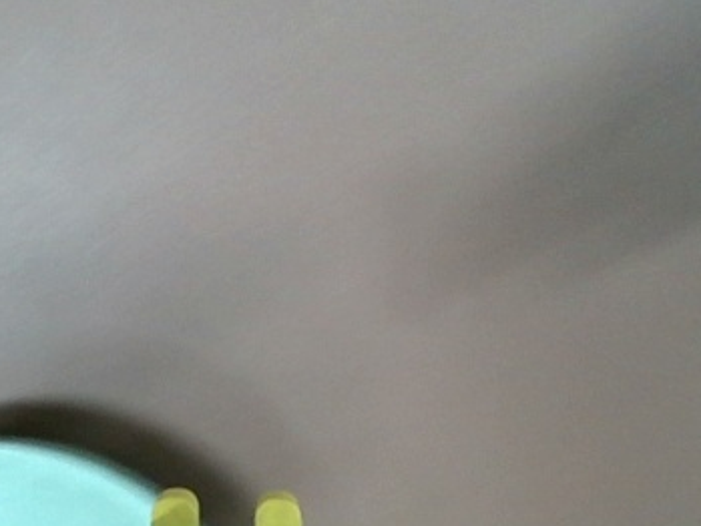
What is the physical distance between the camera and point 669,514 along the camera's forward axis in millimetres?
312

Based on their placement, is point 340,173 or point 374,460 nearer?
point 340,173

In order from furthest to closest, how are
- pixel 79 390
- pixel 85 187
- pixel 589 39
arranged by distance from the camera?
1. pixel 79 390
2. pixel 85 187
3. pixel 589 39

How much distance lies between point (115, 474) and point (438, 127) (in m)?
0.177

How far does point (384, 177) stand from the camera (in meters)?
0.275

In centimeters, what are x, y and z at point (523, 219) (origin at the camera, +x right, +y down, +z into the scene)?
(5.9, -1.4, 27.8)

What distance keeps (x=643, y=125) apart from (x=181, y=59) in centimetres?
15.4

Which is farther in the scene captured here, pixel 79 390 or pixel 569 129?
pixel 79 390

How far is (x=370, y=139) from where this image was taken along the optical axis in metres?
0.271

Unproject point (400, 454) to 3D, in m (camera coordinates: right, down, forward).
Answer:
(0.019, 0.076, 0.308)

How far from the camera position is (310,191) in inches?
10.91

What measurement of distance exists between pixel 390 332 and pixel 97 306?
0.370 ft

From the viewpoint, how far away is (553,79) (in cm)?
26.3

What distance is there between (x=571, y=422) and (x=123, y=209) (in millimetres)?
186

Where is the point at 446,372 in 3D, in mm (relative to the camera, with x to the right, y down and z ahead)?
(36, 42, 297)

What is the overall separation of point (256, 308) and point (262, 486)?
3.13 inches

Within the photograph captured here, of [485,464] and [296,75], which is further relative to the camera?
[485,464]

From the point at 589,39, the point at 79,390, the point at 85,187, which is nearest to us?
the point at 589,39

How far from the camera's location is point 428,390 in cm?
29.9

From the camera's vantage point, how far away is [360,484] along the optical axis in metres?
0.313

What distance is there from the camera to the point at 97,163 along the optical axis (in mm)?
276

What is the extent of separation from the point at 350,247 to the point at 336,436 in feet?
0.257

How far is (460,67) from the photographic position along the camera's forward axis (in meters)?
0.263
